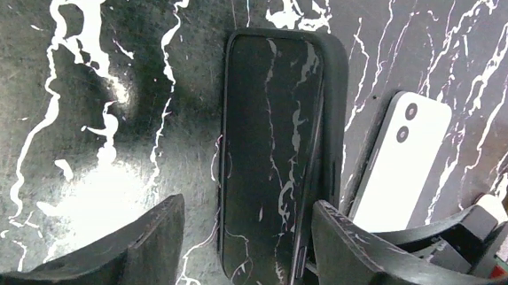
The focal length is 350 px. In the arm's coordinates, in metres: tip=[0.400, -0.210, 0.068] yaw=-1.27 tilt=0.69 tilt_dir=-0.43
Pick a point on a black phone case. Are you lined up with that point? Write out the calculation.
Black phone case: pixel (325, 159)
Going straight down, the gripper lands at: (199, 162)
Error right in the image ≈ 0.026 m
Error up in the image ≈ 0.023 m
Image right, in the arm's axes = (cos(yaw), sin(yaw)) = (cos(-1.27), sin(-1.27)) = (0.296, -0.955)
Image up, in the arm's axes = (-sin(yaw), cos(yaw)) = (0.955, 0.296)
Move = error right × image right + error up × image up = 0.026 × (0.296, -0.955) + 0.023 × (0.955, 0.296) = (0.030, -0.018) m
New position = tip + move = (0.400, -0.210) + (0.030, -0.018) = (0.430, -0.228) m
Length of the move = √(0.030² + (-0.018)²) = 0.035 m
Lined up (within 0.02 m)? 0.035 ≥ 0.02, so no
